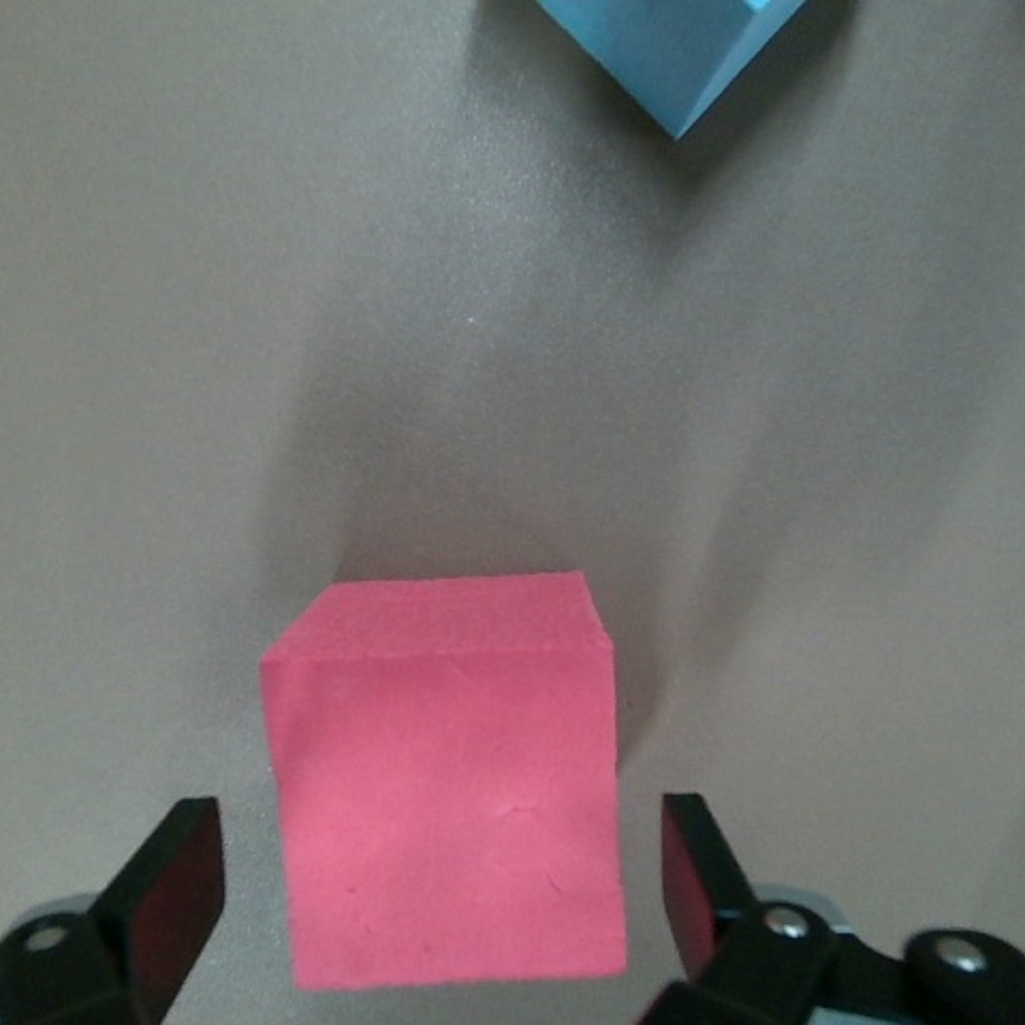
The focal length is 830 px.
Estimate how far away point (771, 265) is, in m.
0.185
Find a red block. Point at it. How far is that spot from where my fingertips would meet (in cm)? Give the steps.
Where the fingertips would meet: at (441, 816), depth ≈ 16.4 cm
Red block: at (443, 782), depth ≈ 13.8 cm
Ahead = object depth - fingertip depth = 13.8 - 16.4 = -2.6 cm
Right of the fingertips ≈ 0.2 cm
Down from the fingertips ≈ -1.5 cm
Distance = √(ahead² + right² + down²) = √((-2.6)² + 0.2² + (-1.5)²) = 3.0 cm
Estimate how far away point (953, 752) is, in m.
0.199
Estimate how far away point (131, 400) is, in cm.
19.3
